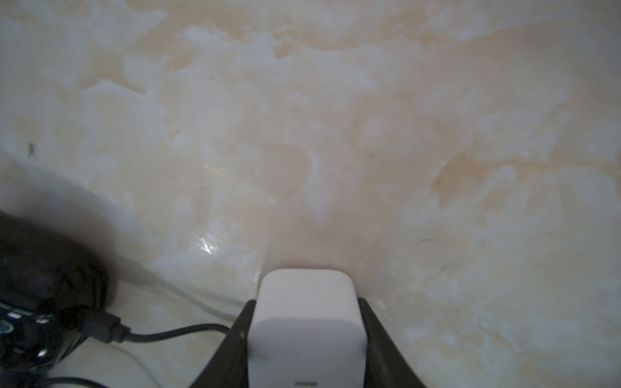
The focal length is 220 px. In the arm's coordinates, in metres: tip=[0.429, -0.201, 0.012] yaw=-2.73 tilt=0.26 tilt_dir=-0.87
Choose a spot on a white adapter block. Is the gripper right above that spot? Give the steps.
White adapter block: at (305, 322)
Going straight down, the gripper lands at: (307, 312)
Offset right in the picture ≈ 0.001 m
Offset up in the picture ≈ 0.016 m (as if seen from straight overhead; perspective puts the point's pixel below the landing spot)
Picture right, in the arm's axes = (cos(yaw), sin(yaw)) = (cos(-2.73), sin(-2.73)) = (-0.916, -0.400)
Picture up, in the arm's axes = (-sin(yaw), cos(yaw)) = (0.400, -0.916)
Move = offset right × picture right + offset up × picture up = 0.001 × (-0.916, -0.400) + 0.016 × (0.400, -0.916) = (0.005, -0.015) m
Goal = tip + move = (0.429, -0.201) + (0.005, -0.015) = (0.434, -0.216) m
Length of the move = √(0.005² + (-0.015)²) = 0.016 m
Lined up (within 0.02 m)? 0.016 < 0.02, so yes
